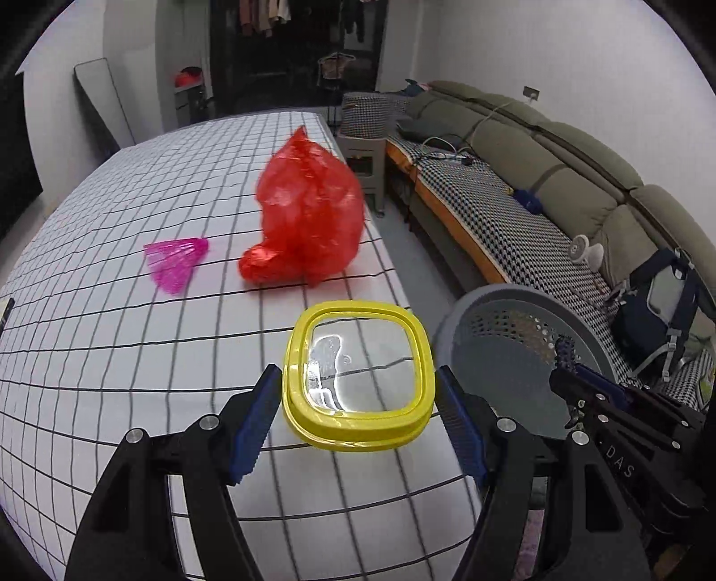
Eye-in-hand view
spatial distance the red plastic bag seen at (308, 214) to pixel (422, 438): 17.1cm
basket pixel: (501, 313)
